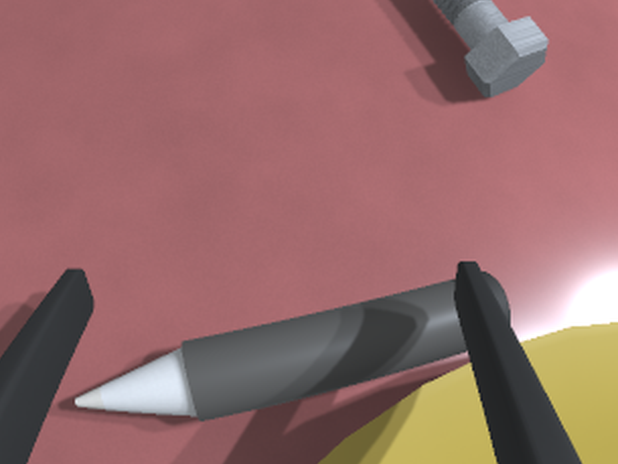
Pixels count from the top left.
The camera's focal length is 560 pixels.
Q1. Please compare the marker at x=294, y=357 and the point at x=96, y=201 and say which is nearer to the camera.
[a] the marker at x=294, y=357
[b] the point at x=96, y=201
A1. a

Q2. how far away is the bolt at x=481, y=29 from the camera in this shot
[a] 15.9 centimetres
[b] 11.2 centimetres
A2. a

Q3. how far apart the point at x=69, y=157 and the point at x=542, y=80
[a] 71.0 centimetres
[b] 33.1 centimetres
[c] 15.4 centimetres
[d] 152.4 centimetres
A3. c

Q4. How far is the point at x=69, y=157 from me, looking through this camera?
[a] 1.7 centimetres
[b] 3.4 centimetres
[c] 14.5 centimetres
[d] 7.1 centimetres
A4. c

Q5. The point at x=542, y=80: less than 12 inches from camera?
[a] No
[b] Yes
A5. b

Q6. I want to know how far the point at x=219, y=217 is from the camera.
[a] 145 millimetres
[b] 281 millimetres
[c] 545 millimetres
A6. a

